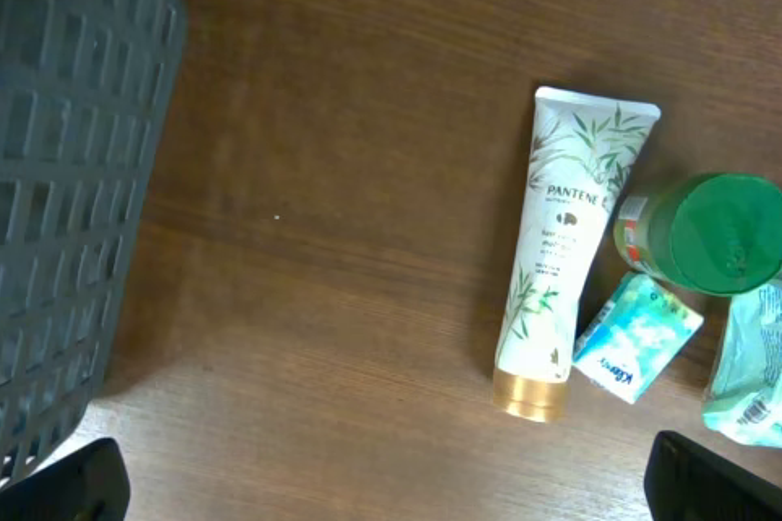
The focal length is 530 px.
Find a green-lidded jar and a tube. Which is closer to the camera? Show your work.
Green-lidded jar: at (701, 229), depth ≈ 27.8 cm
Tube: at (592, 130), depth ≈ 32.8 cm
Comparison: 27.8 < 32.8
Closer to the camera: green-lidded jar
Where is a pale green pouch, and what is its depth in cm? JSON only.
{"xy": [755, 391], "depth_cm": 33.5}
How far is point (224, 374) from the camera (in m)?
0.39
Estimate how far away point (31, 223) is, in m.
0.24
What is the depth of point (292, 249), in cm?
37.5
